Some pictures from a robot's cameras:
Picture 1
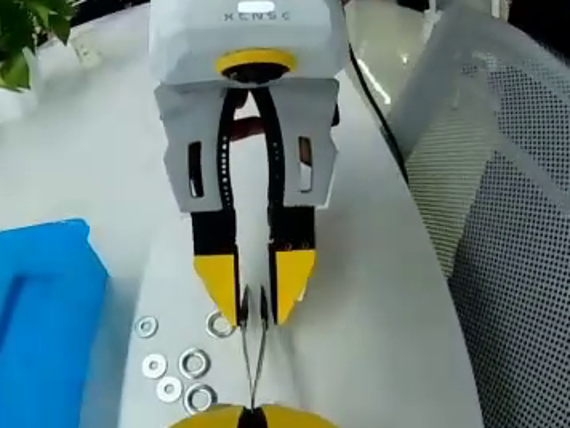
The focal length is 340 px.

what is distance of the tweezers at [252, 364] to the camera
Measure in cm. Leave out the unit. 18.0
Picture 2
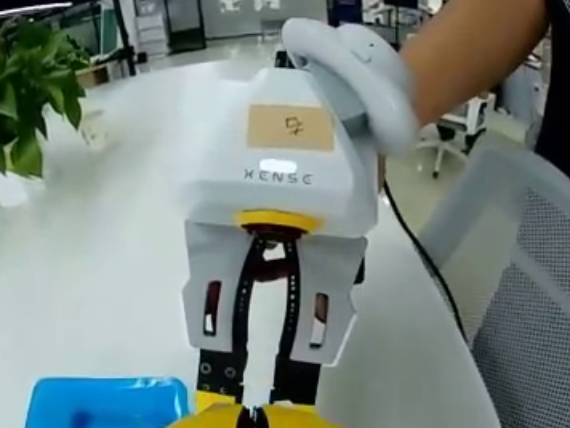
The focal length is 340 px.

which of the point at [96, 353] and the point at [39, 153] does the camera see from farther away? point at [39, 153]
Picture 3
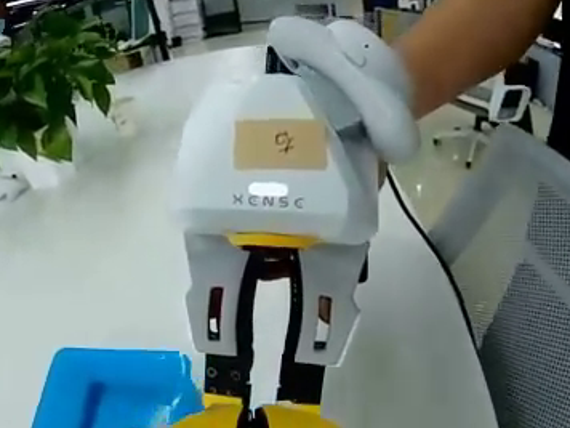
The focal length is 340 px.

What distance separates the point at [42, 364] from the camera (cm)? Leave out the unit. 25.3
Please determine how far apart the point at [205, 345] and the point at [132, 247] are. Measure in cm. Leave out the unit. 28.1
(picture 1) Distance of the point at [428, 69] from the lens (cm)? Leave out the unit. 28.8
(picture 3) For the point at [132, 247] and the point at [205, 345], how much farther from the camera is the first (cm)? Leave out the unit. 23.6
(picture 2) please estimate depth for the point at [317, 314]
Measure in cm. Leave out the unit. 15.4
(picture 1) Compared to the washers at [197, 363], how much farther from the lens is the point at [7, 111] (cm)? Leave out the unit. 30.1
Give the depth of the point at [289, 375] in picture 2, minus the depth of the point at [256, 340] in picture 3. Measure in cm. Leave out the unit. -13.1
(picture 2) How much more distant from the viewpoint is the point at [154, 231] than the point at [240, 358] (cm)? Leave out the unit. 25.6
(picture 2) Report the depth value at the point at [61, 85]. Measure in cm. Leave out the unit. 42.5
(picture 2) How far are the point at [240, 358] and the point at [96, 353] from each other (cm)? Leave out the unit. 19.4
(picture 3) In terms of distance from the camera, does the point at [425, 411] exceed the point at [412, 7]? no
